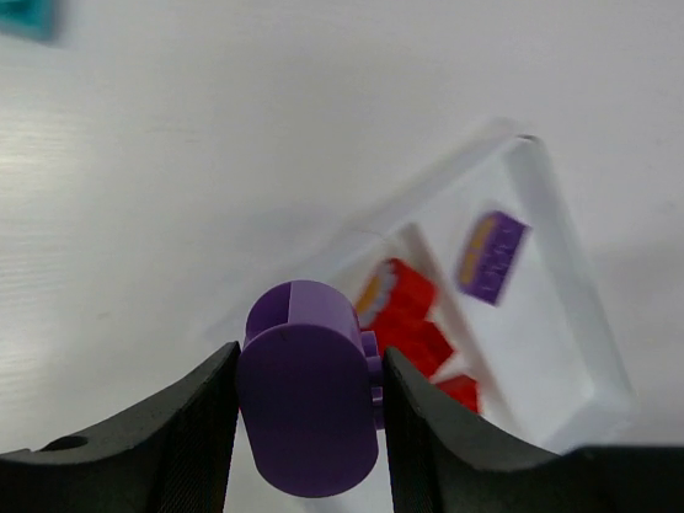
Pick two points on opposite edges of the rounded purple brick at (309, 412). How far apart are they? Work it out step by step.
Physical size ≈ 6.7 cm
Opposite edges: (305, 280), (313, 497)
Size in the image = √((313 - 305)² + (497 - 280)²) = 217 px
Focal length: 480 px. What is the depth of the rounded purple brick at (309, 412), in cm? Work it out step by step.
Depth = focal length · physical size / size in the image = 480 · 6.7 / 217 = 14.8 cm
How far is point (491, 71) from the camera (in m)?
0.34
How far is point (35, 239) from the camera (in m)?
0.26
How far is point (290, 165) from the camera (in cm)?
30.1
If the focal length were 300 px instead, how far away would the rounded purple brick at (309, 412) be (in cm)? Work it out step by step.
Depth = focal length · physical size / size in the image = 300 · 6.7 / 217 = 9.3 cm
